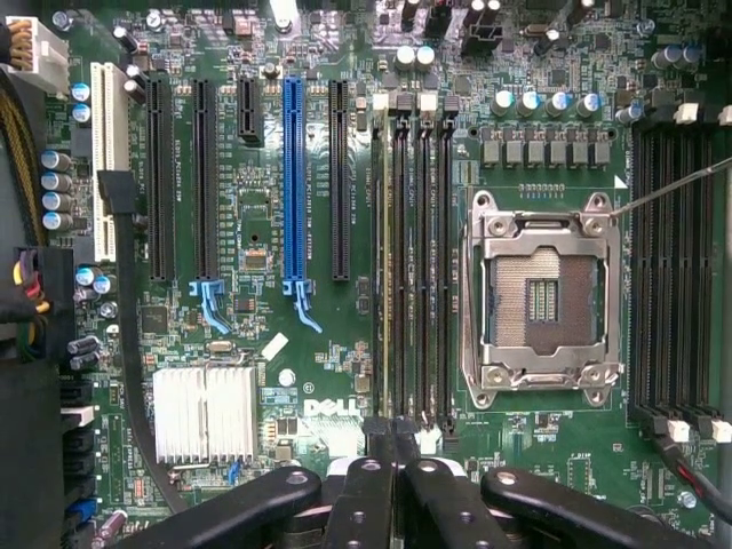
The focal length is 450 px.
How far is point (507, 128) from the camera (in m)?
0.211
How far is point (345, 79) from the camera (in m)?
0.209
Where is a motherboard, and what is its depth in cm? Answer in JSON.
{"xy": [382, 183], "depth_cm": 21.0}
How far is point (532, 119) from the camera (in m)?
0.212
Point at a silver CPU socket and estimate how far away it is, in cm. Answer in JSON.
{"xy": [540, 273], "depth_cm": 21.2}
